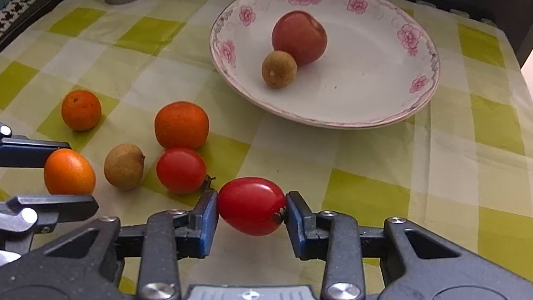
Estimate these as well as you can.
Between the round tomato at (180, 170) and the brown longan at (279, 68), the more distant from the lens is the brown longan.
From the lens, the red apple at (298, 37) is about 22.5 cm away.
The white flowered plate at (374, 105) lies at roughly 21.5 cm from the camera.
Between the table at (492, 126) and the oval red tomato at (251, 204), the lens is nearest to the oval red tomato.
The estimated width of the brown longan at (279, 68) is 2.6 cm.
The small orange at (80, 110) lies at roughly 20.6 cm from the camera.
